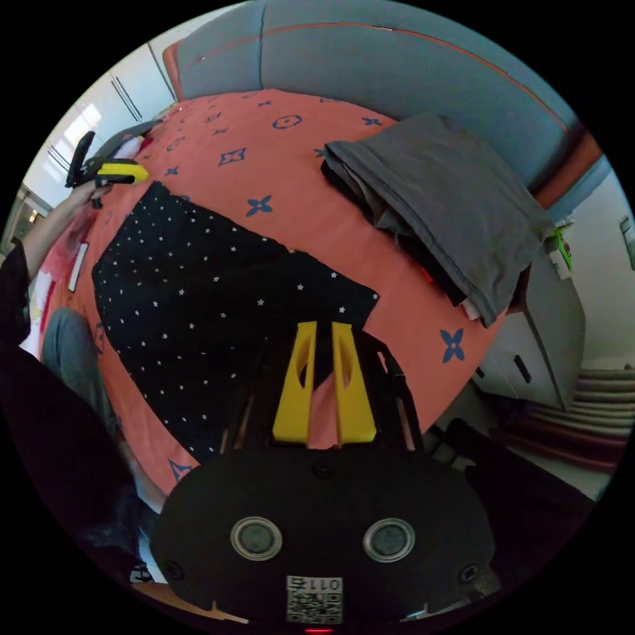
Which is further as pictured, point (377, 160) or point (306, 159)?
point (306, 159)

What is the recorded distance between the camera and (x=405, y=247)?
0.681 ft

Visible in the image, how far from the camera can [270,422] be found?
2.44 inches

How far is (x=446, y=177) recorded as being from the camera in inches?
6.50

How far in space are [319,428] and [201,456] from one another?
0.547ft

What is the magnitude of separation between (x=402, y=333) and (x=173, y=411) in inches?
12.52

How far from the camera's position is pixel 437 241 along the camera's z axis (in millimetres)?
174

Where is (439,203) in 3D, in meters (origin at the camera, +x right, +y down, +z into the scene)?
(0.152, -0.146, 0.169)

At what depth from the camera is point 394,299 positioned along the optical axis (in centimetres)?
21.9

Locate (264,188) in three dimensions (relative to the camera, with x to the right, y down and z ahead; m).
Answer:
(-0.087, -0.230, 0.262)

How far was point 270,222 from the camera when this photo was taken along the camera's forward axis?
24.9cm

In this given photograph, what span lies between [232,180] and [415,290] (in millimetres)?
372

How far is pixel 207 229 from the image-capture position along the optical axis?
0.24 meters

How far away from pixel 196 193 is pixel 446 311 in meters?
0.49

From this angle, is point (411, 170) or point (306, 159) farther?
point (306, 159)

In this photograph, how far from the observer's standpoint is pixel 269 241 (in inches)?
9.02

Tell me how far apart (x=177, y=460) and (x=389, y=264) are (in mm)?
441

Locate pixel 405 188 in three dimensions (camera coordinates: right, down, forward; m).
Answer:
(0.110, -0.163, 0.174)

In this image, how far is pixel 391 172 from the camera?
177mm

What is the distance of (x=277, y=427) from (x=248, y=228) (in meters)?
0.28

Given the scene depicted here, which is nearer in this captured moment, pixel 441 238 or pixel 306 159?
pixel 441 238
